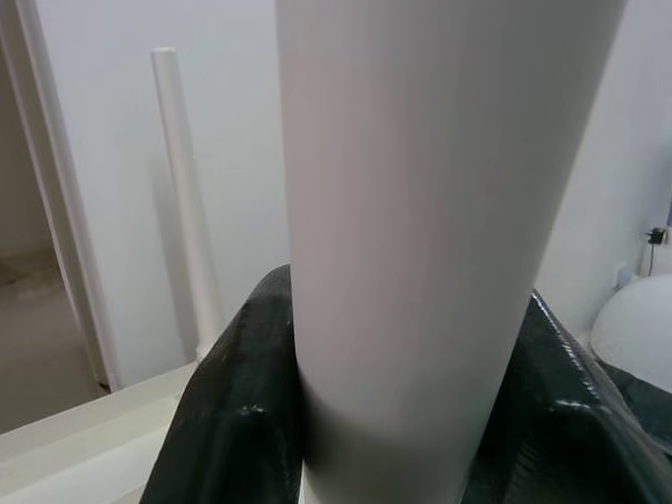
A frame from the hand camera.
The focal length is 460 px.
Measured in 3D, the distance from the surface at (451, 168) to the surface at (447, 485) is two inches.
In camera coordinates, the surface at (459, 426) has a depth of two inches.
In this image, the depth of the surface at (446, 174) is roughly two inches.
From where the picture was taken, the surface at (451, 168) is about two inches away.
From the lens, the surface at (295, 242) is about two inches away.
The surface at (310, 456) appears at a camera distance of three inches.
